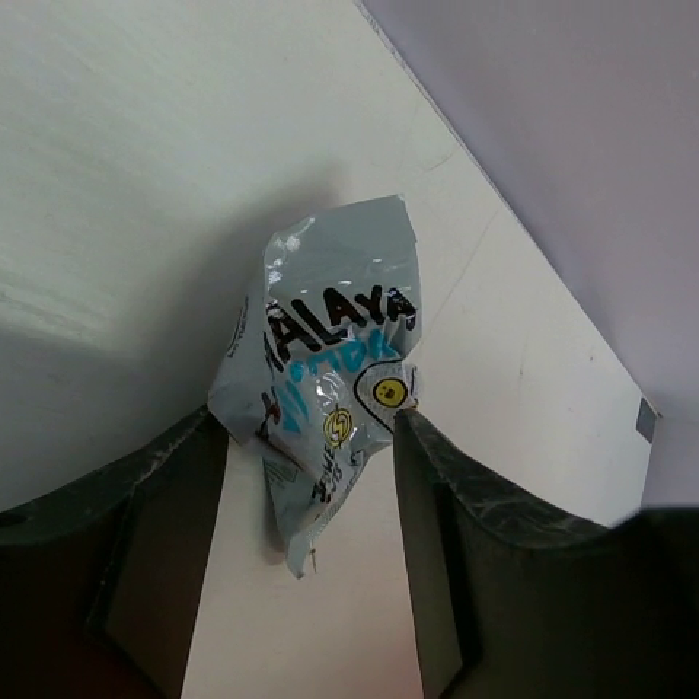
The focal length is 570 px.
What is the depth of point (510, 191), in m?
0.283
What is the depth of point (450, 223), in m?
0.238
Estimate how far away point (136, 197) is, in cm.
12.9
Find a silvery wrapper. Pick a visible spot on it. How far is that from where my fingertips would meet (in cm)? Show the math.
Where the fingertips would meet: at (306, 419), depth ≈ 14.9 cm
Silvery wrapper: at (313, 382), depth ≈ 15.9 cm
Ahead = object depth − fingertip depth = 15.9 − 14.9 = 1.0 cm
Right of the fingertips ≈ 0.2 cm
Down from the fingertips ≈ -0.9 cm
Straight-line distance = √(ahead² + right² + down²) = √(1.0² + 0.2² + (-0.9)²) = 1.4 cm
